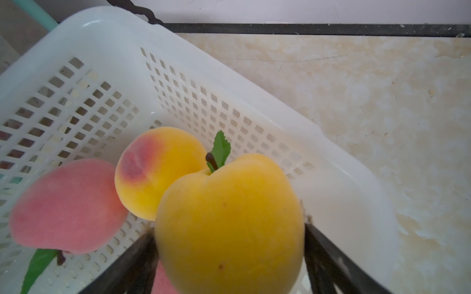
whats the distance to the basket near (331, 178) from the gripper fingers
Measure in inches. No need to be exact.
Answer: Roughly 3 inches.
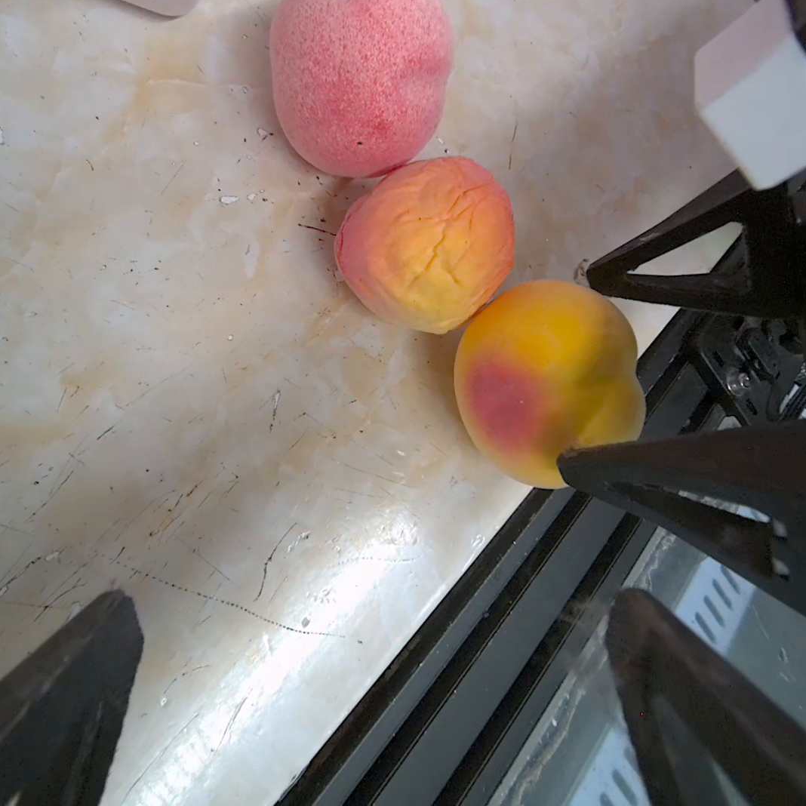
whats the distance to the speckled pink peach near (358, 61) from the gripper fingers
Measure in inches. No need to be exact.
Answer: Roughly 7 inches.
